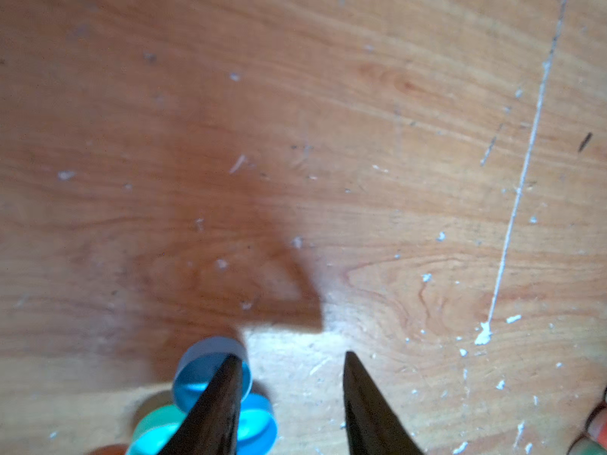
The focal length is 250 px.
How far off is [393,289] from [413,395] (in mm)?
64

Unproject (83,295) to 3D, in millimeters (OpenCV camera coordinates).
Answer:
(-66, 19, 73)

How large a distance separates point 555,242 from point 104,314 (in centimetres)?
20.6

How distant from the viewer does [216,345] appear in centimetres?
8.9

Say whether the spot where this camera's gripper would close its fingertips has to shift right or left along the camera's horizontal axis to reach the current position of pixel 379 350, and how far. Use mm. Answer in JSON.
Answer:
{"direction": "right", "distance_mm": 41}

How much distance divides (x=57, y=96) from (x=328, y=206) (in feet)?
0.267

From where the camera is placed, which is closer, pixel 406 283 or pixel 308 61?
pixel 308 61

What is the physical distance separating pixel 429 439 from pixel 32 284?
0.197 meters

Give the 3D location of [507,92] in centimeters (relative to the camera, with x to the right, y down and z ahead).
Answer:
(8.1, -5.1, 10.6)

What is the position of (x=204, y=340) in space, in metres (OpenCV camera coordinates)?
(-0.036, 0.038, 0.090)

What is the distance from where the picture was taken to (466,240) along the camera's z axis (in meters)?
0.121

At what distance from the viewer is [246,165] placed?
79 mm

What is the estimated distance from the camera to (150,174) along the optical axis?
0.232ft

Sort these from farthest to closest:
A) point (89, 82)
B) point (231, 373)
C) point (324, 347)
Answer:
point (324, 347) → point (231, 373) → point (89, 82)

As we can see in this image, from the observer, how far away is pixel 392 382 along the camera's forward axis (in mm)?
130

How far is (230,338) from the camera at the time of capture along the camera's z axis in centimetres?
9.3

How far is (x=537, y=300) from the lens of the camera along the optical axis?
15.2 cm

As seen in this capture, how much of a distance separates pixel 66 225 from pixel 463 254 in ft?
0.492

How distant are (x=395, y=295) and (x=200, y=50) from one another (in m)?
0.110

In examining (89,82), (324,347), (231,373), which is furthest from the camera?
(324,347)

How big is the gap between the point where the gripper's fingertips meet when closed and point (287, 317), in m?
0.016

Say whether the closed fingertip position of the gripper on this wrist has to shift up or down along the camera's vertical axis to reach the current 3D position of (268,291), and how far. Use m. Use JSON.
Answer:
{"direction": "up", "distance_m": 0.026}

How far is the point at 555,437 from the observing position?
208mm

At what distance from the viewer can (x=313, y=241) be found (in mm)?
94

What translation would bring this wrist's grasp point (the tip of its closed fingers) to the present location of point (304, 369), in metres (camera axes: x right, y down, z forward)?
(0.006, 0.008, 0.013)

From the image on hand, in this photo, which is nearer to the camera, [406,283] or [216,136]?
[216,136]
